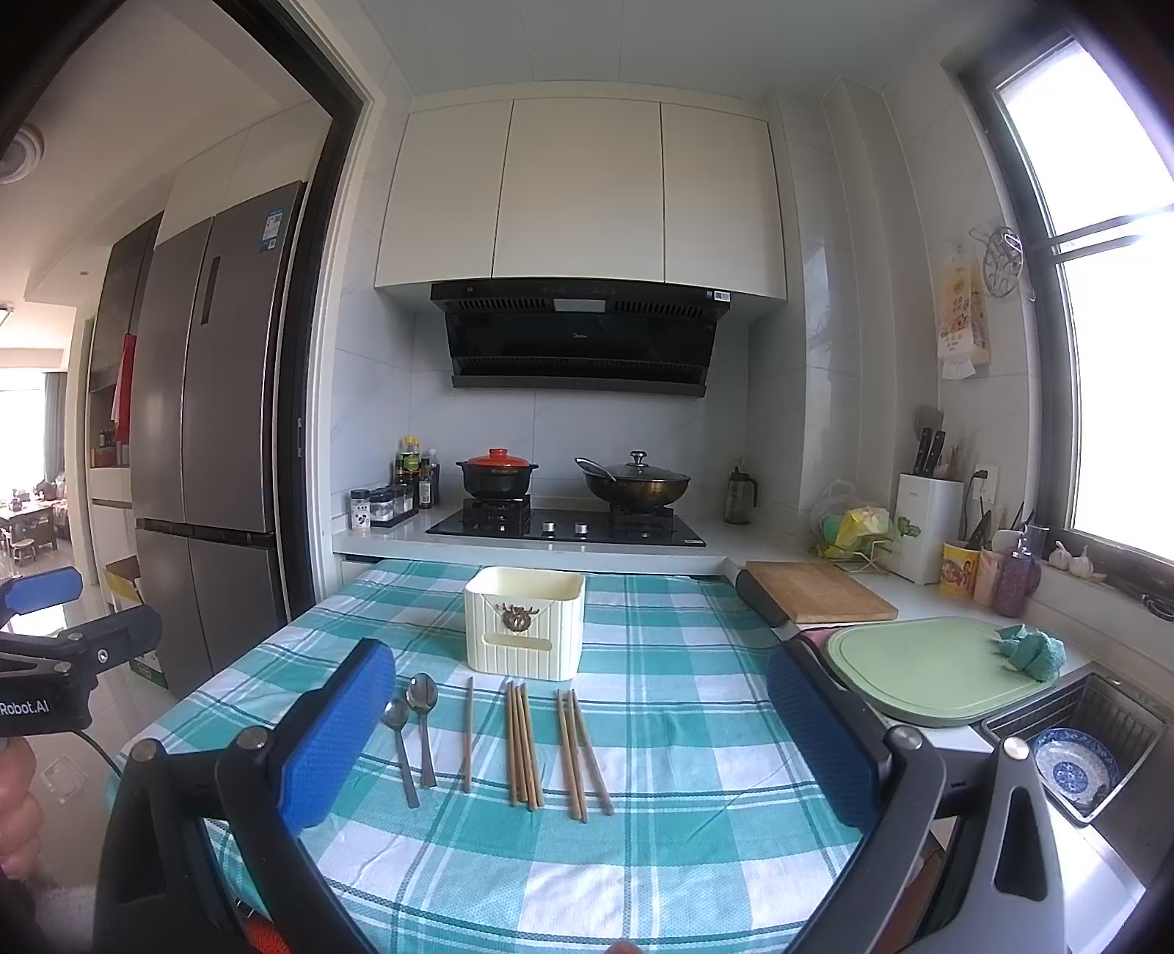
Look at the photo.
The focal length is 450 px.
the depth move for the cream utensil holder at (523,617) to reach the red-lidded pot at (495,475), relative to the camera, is farther
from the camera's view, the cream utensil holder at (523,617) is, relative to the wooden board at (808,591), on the left.
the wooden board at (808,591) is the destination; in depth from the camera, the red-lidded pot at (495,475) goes closer
